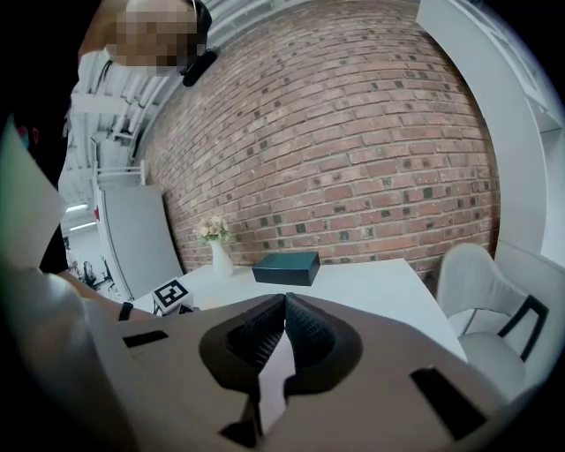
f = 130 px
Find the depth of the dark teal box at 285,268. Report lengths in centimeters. roughly 46.0 cm
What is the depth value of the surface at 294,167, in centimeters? roughly 54.9 cm
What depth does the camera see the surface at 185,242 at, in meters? roughly 1.032 m
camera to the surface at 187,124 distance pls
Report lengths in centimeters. roughly 75.9 cm
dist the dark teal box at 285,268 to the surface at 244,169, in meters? roughly 0.521 m
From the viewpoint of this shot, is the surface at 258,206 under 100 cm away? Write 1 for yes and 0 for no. 1
